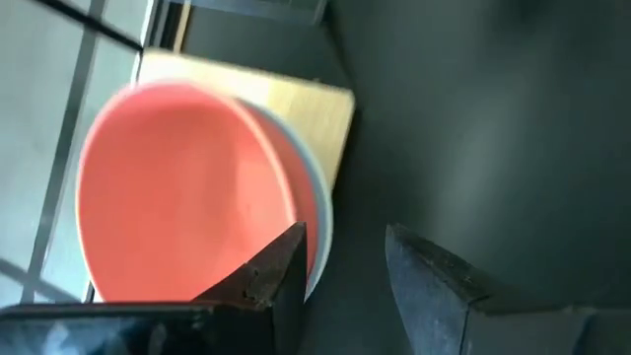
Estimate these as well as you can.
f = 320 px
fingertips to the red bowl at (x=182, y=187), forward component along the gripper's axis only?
110 mm
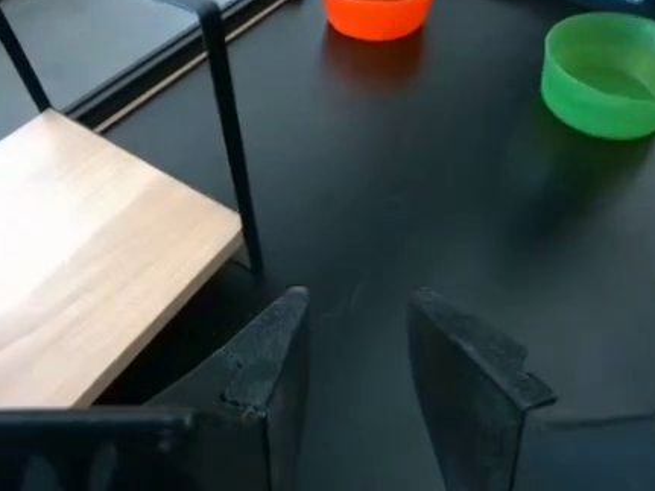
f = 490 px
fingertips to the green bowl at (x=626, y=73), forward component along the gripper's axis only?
357 mm
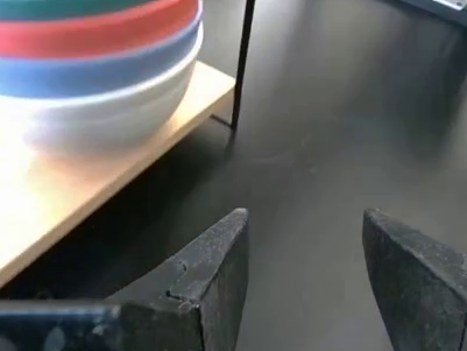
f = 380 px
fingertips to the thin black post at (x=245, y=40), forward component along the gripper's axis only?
214 mm
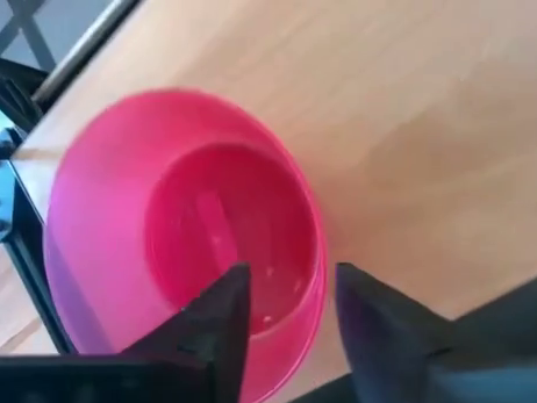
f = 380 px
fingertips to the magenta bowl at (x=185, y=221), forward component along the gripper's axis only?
81 mm
